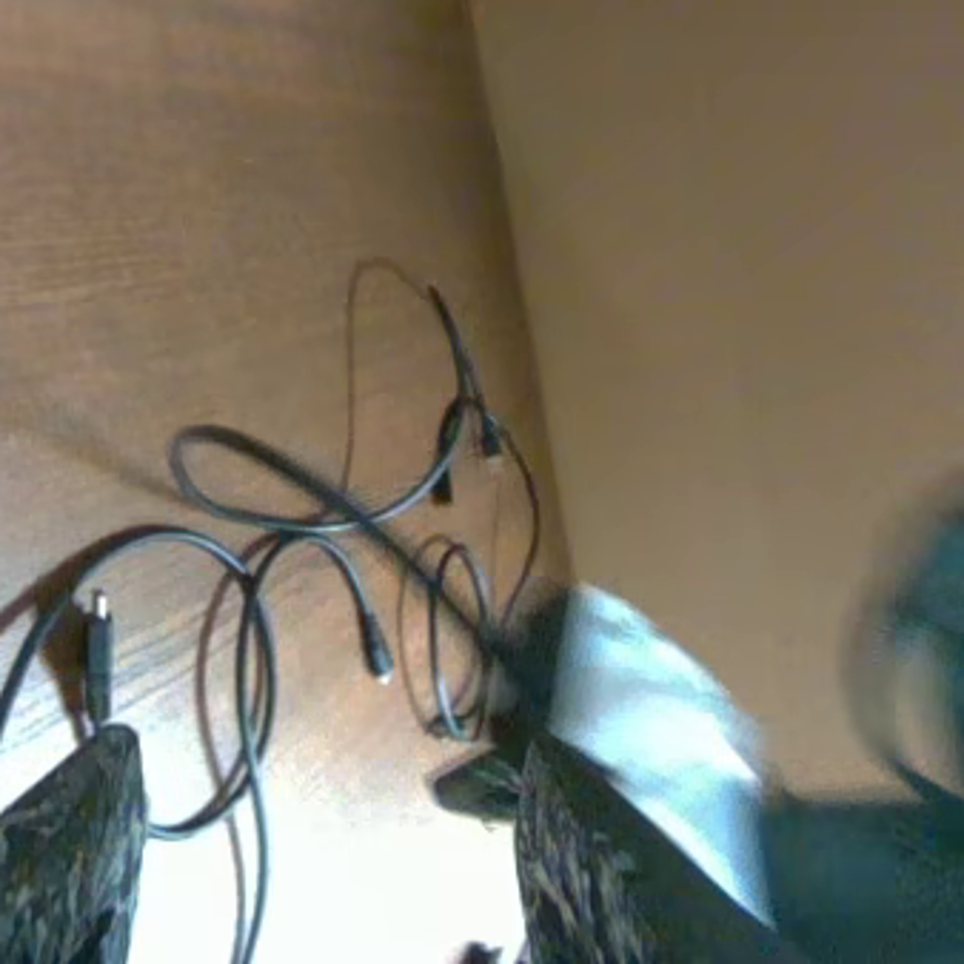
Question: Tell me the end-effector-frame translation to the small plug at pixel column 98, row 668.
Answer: The gripper should go 101 mm to the left, 170 mm down and 225 mm forward.

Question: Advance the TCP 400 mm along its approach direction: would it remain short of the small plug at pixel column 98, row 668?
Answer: no

